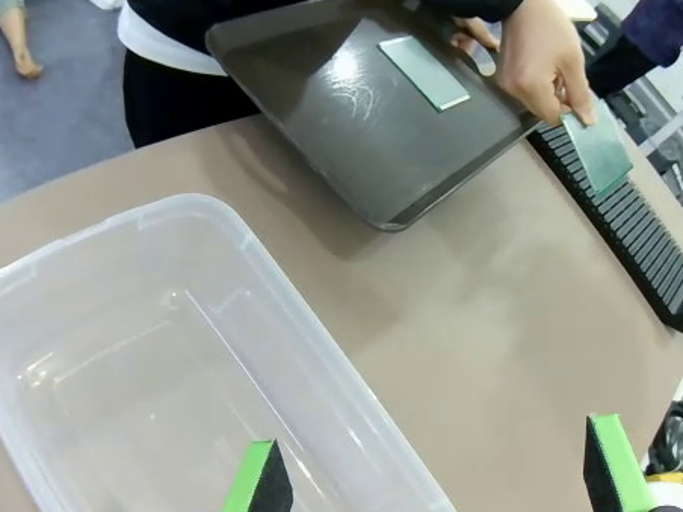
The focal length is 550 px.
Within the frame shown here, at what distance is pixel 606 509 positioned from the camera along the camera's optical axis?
0.344 ft

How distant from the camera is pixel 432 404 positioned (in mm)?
599

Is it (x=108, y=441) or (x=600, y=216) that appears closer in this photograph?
(x=108, y=441)

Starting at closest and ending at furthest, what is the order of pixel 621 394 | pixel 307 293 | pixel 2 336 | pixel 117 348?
1. pixel 2 336
2. pixel 117 348
3. pixel 307 293
4. pixel 621 394

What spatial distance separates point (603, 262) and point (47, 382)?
101.0 cm

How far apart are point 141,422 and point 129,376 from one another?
39 mm

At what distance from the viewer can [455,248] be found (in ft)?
2.628

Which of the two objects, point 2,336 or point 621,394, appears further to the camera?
point 621,394

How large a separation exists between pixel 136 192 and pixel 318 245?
0.712 feet

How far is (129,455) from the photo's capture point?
1.252ft

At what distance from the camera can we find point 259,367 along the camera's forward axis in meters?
0.472

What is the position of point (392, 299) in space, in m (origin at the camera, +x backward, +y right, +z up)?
(-0.658, 0.061, -0.053)

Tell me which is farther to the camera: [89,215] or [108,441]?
[89,215]

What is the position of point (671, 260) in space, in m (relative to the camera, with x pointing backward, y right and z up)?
(-1.019, 0.698, -0.001)

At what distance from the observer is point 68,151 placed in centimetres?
131.0

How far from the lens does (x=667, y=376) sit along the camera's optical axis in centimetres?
93.0

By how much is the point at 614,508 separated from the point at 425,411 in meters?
0.504

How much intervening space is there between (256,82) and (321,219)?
0.184 metres

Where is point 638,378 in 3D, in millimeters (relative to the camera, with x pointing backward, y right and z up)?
(-891, 547, -220)

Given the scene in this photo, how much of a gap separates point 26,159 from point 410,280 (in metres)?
1.067

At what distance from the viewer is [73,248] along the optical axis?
0.344 m

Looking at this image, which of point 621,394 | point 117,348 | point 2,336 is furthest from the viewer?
point 621,394

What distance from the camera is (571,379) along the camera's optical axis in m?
0.785
